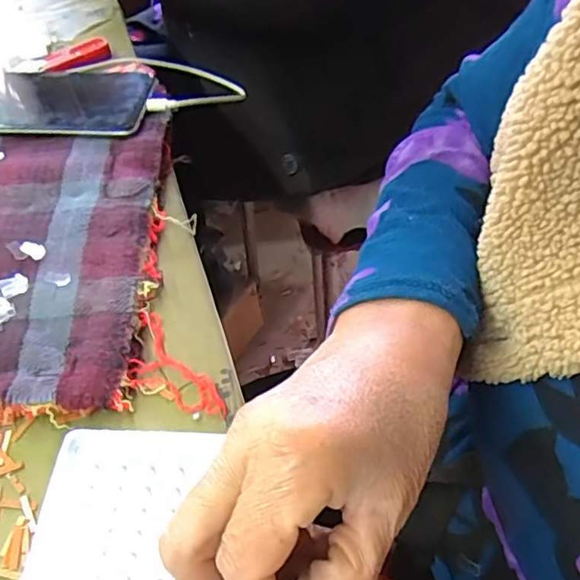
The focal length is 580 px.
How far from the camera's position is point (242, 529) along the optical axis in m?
0.164

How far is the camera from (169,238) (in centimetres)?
41.6

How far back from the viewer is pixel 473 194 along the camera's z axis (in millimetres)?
309

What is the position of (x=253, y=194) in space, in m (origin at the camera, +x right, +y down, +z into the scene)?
(-0.049, -0.115, 0.803)

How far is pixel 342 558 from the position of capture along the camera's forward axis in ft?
0.594

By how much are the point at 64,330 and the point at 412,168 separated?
8.79 inches

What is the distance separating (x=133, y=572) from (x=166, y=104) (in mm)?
360

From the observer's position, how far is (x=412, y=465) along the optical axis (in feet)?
0.620

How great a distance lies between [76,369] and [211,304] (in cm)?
9.3

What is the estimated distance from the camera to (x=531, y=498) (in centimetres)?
26.6

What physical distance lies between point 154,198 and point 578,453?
0.322 m

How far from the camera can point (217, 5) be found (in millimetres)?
632

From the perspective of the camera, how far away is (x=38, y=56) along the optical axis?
23.19 inches

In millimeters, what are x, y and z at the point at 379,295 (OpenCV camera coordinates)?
(37, 5, 242)

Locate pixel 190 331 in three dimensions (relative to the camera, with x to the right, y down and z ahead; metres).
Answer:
(-0.062, 0.030, 0.359)

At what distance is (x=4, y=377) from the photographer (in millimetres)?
332

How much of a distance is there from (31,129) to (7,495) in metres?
0.309
